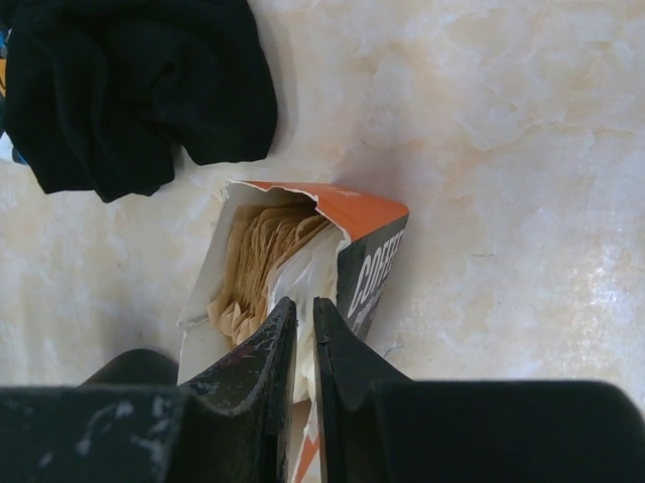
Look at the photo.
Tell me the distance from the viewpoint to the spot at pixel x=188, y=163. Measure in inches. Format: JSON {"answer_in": 12.7}
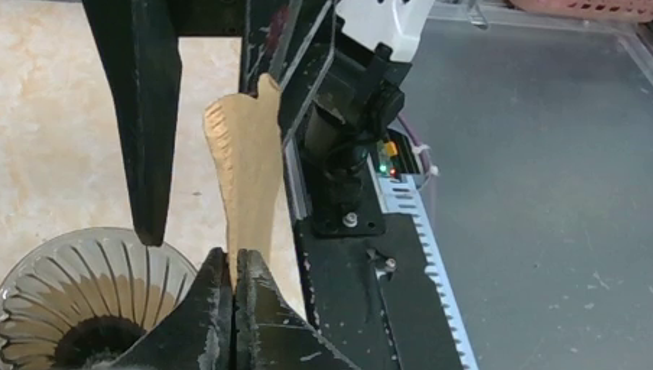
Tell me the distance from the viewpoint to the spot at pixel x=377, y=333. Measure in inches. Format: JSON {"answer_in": 20.6}
